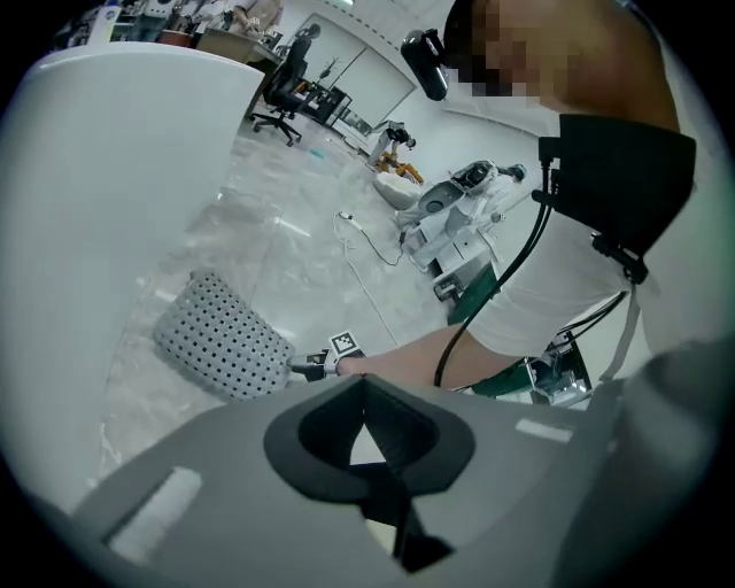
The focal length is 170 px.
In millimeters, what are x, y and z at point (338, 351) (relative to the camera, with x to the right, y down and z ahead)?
(-66, 150, 409)

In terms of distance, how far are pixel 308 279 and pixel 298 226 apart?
14.16 inches

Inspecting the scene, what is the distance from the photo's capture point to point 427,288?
172.7cm

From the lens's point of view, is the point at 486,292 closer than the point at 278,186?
No

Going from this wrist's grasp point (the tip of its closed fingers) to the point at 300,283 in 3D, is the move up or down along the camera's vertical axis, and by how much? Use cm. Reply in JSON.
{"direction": "up", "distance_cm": 8.9}

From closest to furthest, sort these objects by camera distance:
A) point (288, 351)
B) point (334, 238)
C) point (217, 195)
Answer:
point (288, 351) → point (217, 195) → point (334, 238)

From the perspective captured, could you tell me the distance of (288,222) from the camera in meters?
0.872

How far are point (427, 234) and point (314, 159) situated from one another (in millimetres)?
1726

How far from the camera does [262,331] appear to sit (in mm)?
458

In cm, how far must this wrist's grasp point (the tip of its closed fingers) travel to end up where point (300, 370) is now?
37.7

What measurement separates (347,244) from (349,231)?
0.177 m

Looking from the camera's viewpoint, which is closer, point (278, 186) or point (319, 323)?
point (319, 323)

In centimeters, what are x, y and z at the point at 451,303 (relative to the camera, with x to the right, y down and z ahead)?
(109.0, 15.9, 203.5)

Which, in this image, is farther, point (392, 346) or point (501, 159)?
point (501, 159)

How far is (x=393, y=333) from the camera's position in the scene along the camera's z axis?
3.193ft

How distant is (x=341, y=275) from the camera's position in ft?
3.091

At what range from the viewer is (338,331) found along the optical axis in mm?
733

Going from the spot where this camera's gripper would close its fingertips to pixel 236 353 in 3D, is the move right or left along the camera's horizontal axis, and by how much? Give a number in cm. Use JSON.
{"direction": "left", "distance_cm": 34.3}

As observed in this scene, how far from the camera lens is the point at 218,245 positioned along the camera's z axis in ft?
1.783

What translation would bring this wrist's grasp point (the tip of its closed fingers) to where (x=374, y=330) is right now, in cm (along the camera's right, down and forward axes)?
(4.3, 15.1, 77.7)

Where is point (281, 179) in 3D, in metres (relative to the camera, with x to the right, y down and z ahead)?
(-0.593, -0.797, 1.040)

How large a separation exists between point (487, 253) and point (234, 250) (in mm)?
2115

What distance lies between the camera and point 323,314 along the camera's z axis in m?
0.728

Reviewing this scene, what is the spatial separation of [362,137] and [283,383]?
590.2cm

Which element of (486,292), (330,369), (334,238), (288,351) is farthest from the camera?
(486,292)

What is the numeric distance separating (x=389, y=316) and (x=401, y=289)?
13.65 inches

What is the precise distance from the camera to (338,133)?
3.903m
